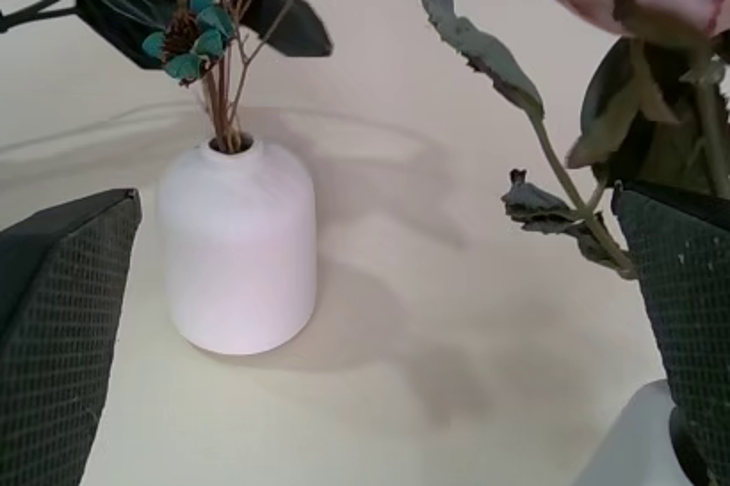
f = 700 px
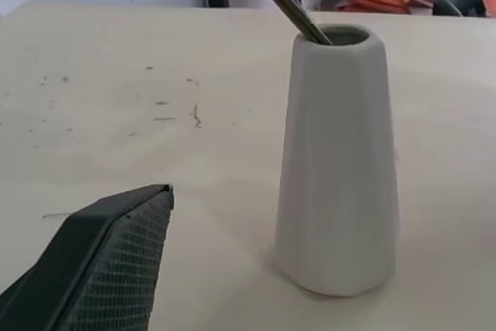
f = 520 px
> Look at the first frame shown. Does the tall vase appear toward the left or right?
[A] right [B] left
B
